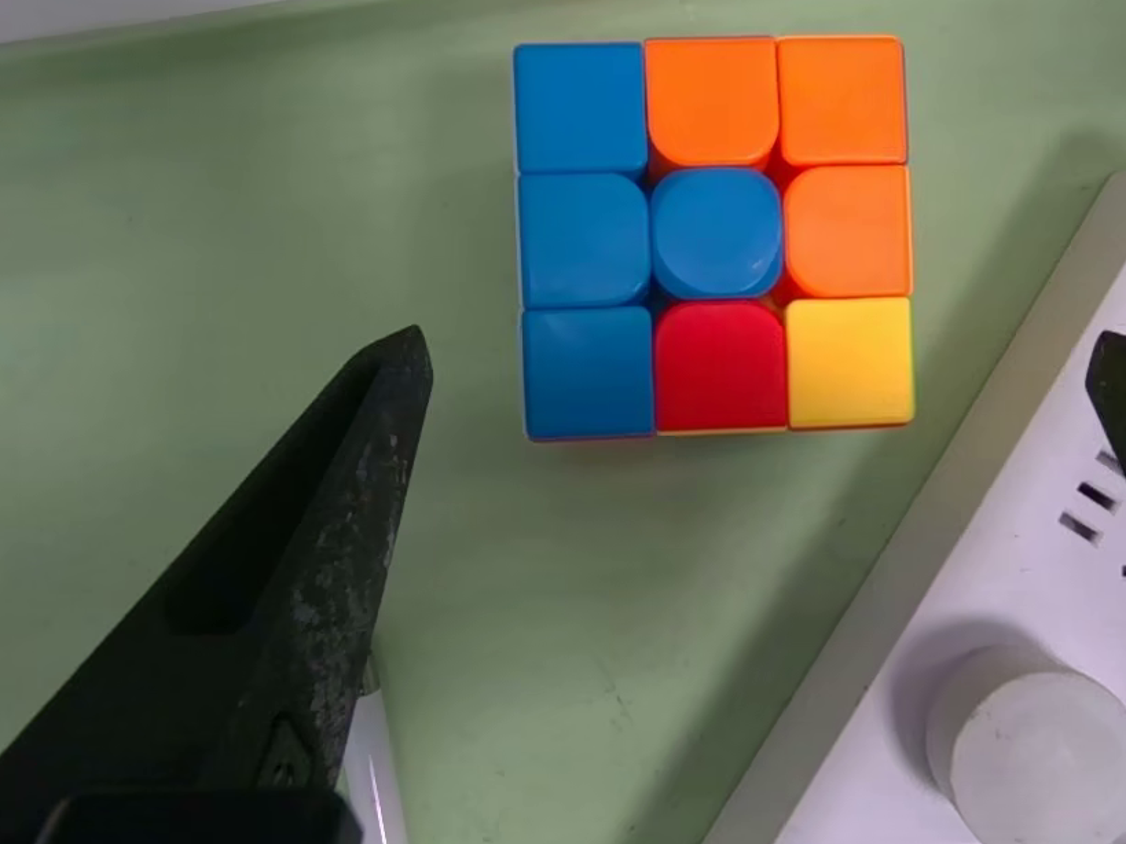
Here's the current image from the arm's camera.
What would you say the width of the puzzle cube is in centimetres? 5.6 cm.
what depth is the puzzle cube at
In centimetres, please. 12.5 cm.
